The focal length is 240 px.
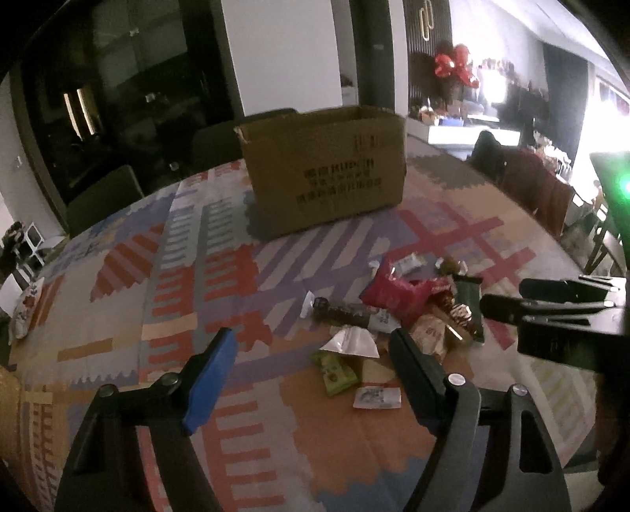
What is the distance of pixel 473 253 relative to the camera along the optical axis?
11.75 inches

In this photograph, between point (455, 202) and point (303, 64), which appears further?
point (303, 64)

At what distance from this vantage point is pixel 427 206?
382mm

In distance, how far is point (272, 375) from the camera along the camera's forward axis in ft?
0.74

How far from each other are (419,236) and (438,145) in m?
2.35

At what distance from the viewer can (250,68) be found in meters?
0.94

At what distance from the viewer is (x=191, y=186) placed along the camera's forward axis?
0.56 m

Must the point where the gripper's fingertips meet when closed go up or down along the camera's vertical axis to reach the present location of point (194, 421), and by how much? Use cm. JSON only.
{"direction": "down", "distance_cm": 1.7}

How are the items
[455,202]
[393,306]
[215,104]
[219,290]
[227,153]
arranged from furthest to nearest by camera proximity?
[215,104], [227,153], [455,202], [219,290], [393,306]

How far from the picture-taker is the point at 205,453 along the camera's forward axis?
0.17 meters

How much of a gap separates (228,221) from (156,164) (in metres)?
1.31

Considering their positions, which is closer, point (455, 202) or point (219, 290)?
point (219, 290)

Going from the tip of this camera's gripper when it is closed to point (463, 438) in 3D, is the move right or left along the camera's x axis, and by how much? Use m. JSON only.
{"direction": "right", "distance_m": 0.042}

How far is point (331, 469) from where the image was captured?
0.512 feet

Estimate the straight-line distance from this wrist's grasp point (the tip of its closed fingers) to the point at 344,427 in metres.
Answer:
0.12

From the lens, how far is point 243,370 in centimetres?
23.0

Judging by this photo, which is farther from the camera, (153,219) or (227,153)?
(227,153)

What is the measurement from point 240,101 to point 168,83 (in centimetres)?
48.5

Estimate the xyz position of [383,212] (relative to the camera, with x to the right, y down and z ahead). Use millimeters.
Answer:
(117, -90, 378)

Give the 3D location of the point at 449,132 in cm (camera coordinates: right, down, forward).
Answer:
(141.0, -138.9, 190.7)

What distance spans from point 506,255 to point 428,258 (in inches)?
5.70

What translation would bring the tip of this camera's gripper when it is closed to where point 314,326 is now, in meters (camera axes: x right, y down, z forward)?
(0.002, 0.029, 0.127)

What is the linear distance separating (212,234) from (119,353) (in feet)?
0.83

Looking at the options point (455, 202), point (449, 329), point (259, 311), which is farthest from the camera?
point (455, 202)

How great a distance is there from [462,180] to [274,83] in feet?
3.82

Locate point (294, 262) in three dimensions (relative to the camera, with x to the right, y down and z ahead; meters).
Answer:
(-0.024, -0.008, 0.326)

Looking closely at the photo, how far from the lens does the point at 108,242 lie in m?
0.46
